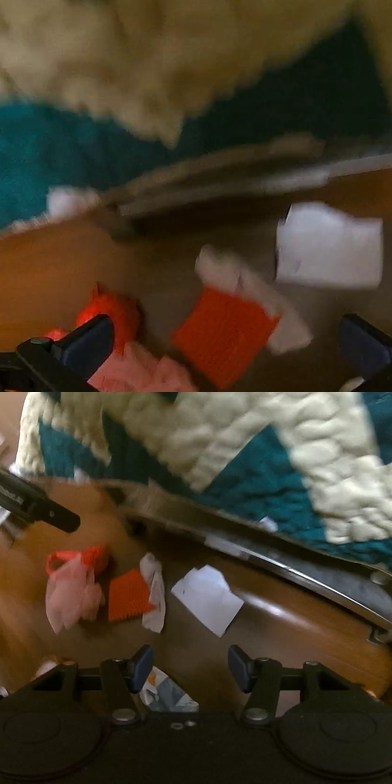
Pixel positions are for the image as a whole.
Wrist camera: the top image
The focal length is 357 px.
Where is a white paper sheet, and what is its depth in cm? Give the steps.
Position in the image: (328, 251)
Edges: (327, 289), (331, 207)
Size in pixels = √((331 − 327)² + (289 − 207)²) = 82 px
Real size ≈ 9.6 cm
Depth = focal length × real size ÷ size in pixels = 357 × 9.6 ÷ 82 = 41.8 cm
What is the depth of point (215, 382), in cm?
38.1
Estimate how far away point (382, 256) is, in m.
0.412
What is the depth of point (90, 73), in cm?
9.2
